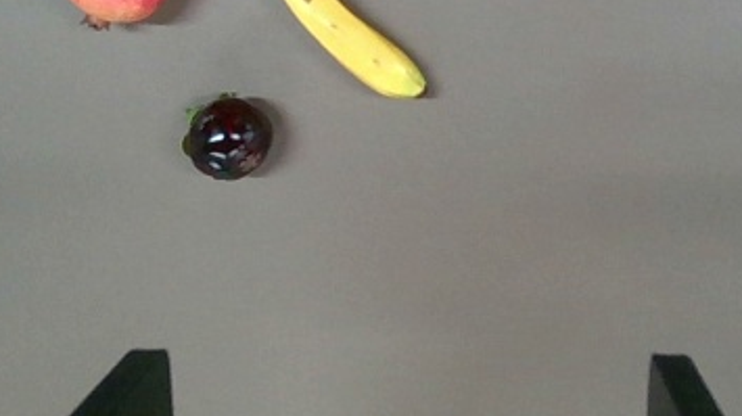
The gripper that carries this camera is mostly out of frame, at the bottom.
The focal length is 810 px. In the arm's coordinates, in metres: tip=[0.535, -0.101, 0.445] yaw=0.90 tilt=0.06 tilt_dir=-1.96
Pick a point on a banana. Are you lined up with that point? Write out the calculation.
Banana: at (354, 40)
Going straight down, the gripper lands at: (479, 111)
Offset right in the picture ≈ -0.087 m
Offset up in the picture ≈ 0.056 m
Picture right, in the arm's axes = (cos(yaw), sin(yaw)) = (cos(0.90), sin(0.90)) = (0.622, 0.783)
Picture up, in the arm's axes = (-sin(yaw), cos(yaw)) = (-0.783, 0.622)
Move = offset right × picture right + offset up × picture up = -0.087 × (0.622, 0.783) + 0.056 × (-0.783, 0.622) = (-0.098, -0.033) m
Goal = tip + move = (0.535, -0.101) + (-0.098, -0.033) = (0.437, -0.134) m
Distance to move = √((-0.098)² + (-0.033)²) = 0.103 m
Lined up (within 0.02 m)? 0.103 ≥ 0.02, so no
